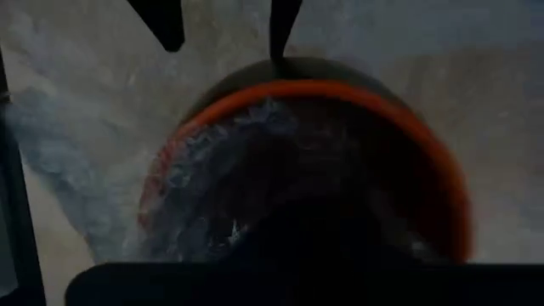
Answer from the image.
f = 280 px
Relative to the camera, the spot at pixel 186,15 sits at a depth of 153 millimetres.
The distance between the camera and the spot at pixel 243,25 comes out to 153 millimetres.
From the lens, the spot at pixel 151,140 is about 174 millimetres away.
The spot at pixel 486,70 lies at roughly 153 millimetres from the camera.
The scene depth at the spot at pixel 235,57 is 157 millimetres.
